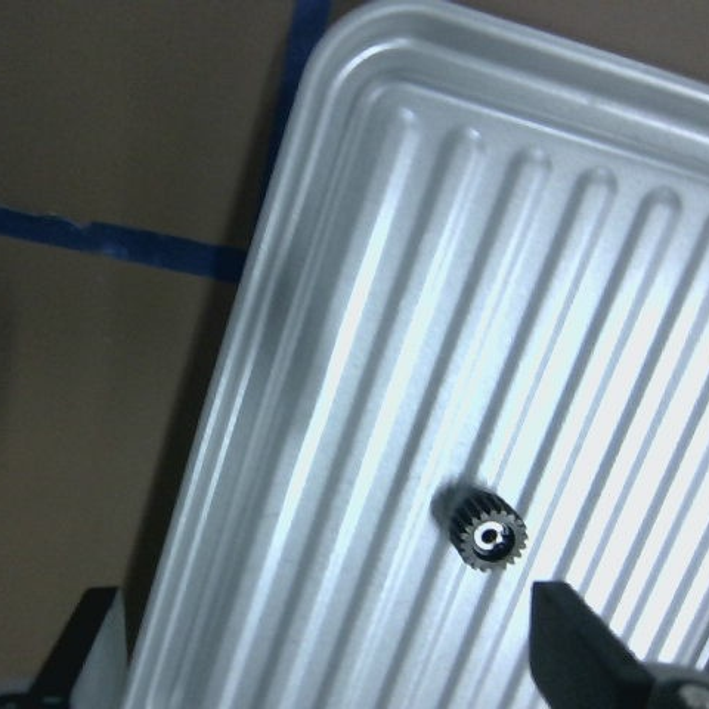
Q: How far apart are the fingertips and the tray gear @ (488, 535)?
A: About 7.5 centimeters.
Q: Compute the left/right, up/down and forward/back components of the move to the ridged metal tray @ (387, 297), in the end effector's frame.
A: Right by 2.2 centimeters, up by 7.0 centimeters, forward by 4.9 centimeters.
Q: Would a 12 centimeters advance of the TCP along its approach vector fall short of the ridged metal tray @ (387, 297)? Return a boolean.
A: False
